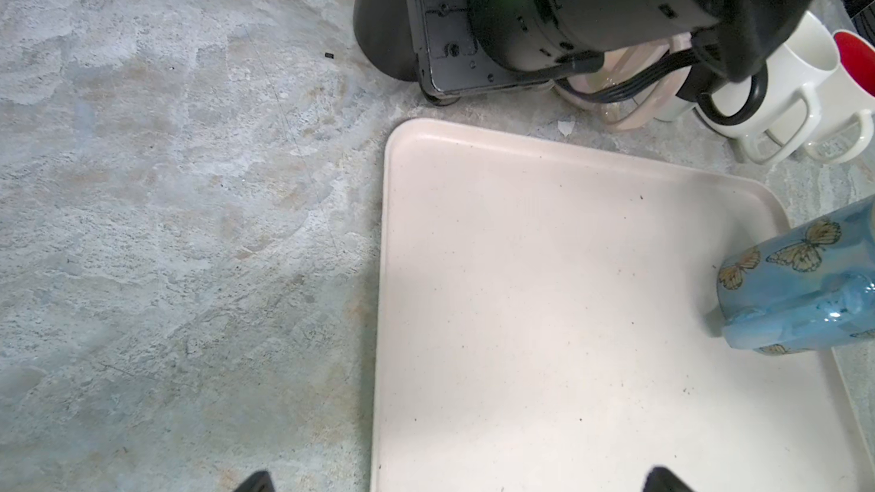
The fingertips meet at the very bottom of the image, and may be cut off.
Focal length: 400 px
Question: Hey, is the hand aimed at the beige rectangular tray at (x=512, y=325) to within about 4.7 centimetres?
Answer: nope

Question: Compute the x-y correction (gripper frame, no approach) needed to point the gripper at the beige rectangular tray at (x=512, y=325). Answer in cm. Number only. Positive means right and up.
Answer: (3.6, -7.2)

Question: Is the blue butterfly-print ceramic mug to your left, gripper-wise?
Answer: nope

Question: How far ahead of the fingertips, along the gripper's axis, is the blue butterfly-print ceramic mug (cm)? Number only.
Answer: 15.9

